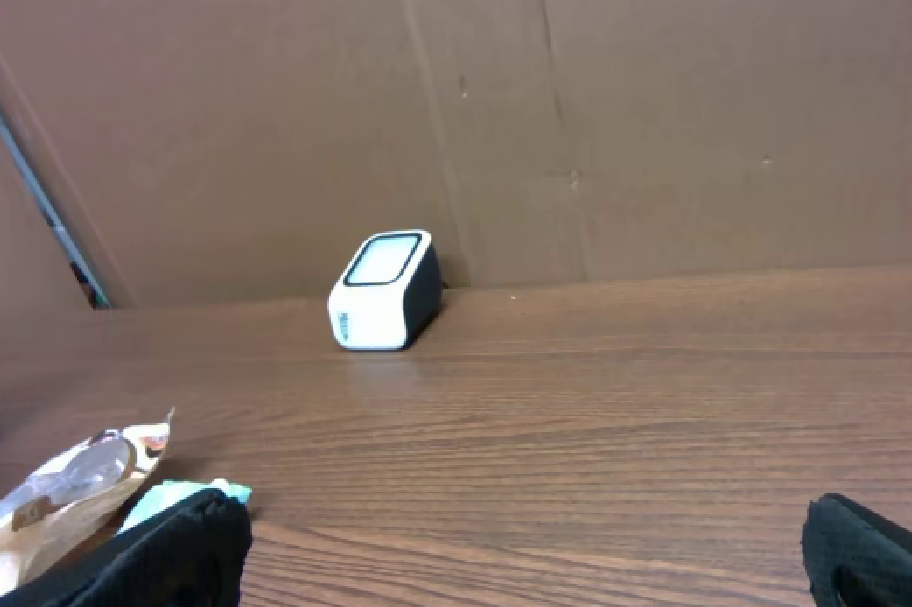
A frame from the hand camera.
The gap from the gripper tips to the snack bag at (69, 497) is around 43 cm.
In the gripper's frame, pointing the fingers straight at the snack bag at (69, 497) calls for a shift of 31 cm left and 20 cm down.
